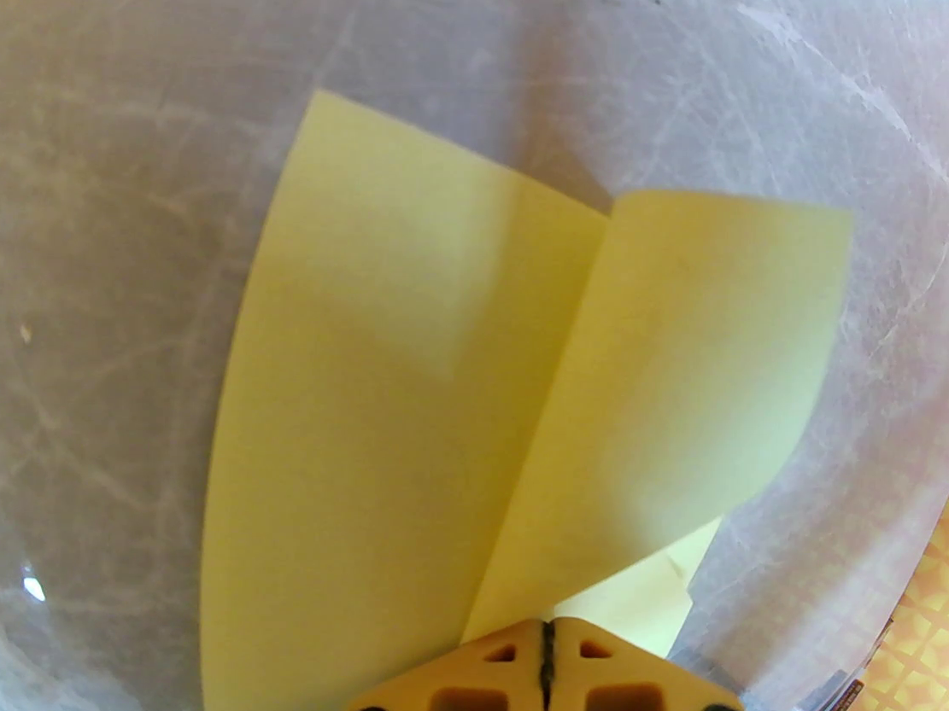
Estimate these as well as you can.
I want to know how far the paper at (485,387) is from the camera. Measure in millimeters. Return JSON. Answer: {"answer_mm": 69}
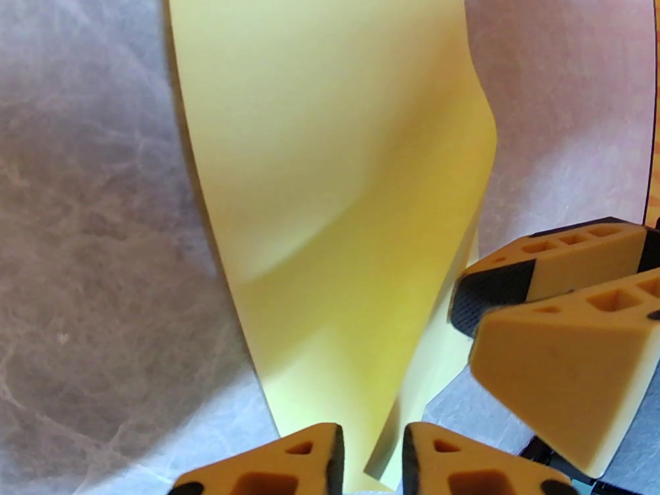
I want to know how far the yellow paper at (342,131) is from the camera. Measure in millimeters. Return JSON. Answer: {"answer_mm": 108}
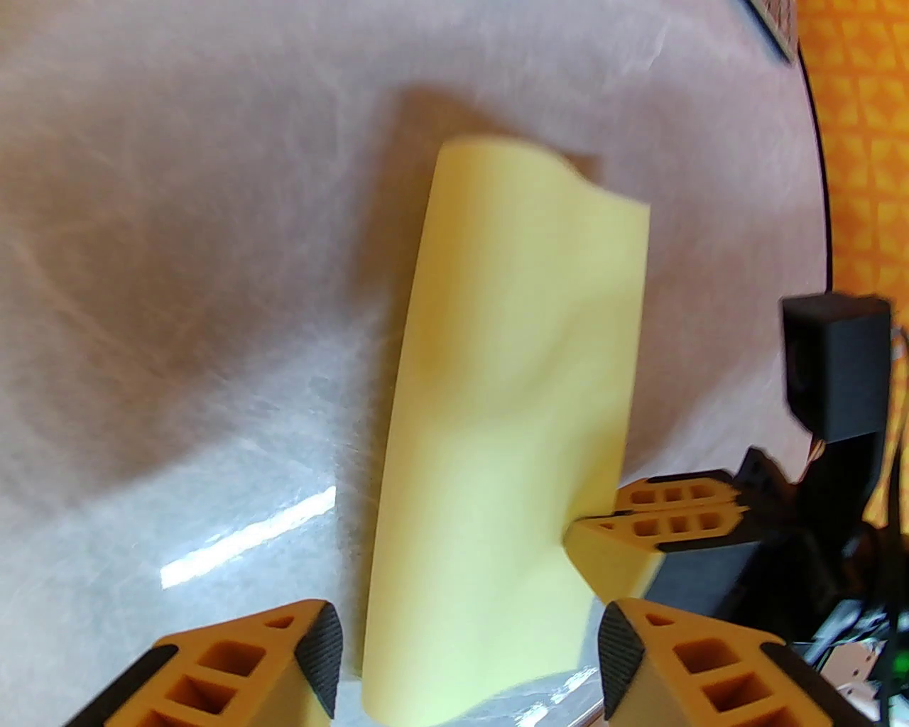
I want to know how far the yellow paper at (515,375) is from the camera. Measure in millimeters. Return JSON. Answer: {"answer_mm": 134}
